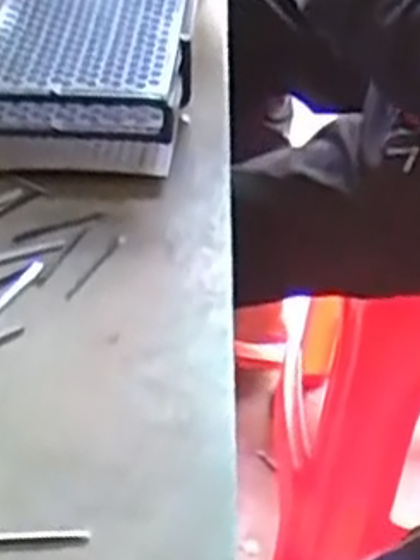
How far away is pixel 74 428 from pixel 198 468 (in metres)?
0.079

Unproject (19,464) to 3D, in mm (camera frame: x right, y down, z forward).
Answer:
(-107, 104, 593)

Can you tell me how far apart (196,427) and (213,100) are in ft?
1.146

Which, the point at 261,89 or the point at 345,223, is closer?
the point at 345,223

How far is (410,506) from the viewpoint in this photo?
1.376m

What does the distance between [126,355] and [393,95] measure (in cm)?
32.2

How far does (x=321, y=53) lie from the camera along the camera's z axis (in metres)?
1.195

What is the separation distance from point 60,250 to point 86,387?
4.88 inches

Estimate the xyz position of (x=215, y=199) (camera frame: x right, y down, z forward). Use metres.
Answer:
(0.003, -0.058, 0.795)

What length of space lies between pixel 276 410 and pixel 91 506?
88.3cm

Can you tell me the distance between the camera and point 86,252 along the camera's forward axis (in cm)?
73.8

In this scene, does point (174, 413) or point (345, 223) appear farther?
point (345, 223)

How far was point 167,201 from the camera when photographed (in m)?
0.786

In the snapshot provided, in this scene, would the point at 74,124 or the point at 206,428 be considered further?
the point at 74,124

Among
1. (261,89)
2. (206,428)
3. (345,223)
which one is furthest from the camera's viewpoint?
(261,89)

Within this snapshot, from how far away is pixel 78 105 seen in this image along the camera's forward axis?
779mm

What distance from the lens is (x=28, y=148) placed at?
794mm

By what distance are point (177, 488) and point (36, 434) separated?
0.092m

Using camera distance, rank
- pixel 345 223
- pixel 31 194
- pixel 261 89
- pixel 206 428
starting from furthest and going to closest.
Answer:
1. pixel 261 89
2. pixel 345 223
3. pixel 31 194
4. pixel 206 428

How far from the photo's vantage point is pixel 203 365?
0.654m

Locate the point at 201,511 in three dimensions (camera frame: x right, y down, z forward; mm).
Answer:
(-5, 124, 572)

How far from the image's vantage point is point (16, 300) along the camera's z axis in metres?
0.695

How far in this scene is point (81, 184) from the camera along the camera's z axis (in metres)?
0.792
